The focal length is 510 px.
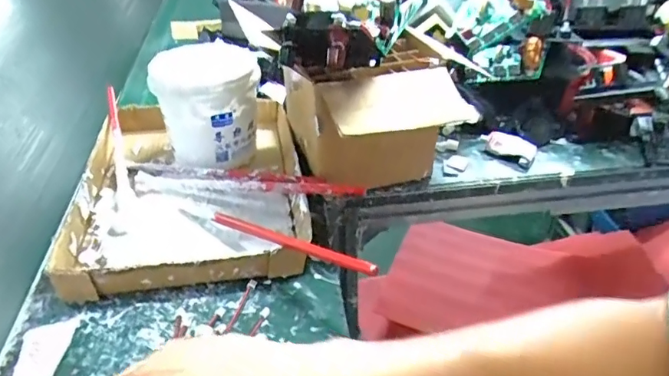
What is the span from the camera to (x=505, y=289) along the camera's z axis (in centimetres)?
105.9

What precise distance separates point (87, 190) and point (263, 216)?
0.20m

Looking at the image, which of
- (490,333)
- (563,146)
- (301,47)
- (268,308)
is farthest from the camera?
(563,146)

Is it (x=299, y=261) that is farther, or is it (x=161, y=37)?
(x=161, y=37)

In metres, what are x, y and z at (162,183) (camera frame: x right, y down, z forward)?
(-0.197, -0.006, 0.586)

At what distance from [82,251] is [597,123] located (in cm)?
62.8

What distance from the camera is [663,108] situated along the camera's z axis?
0.65 m

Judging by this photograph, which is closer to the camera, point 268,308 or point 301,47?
point 268,308

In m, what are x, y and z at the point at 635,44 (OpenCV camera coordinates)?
(0.421, -0.200, 0.715)

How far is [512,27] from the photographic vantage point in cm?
65.0

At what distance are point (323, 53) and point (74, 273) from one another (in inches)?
11.74

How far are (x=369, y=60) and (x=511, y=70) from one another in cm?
24.8

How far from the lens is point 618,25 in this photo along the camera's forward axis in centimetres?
70.3

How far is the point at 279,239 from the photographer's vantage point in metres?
0.47

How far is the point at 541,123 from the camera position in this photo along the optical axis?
2.180 feet

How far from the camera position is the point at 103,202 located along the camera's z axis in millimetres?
580

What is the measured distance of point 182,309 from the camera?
0.45 metres

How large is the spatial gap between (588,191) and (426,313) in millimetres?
470

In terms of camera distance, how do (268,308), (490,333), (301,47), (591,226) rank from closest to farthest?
(490,333) < (268,308) < (301,47) < (591,226)

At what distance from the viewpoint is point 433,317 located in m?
1.01

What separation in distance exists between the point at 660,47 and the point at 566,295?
1.918ft

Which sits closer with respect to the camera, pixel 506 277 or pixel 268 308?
pixel 268 308

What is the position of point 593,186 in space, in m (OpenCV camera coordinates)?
(0.315, -0.001, 0.621)
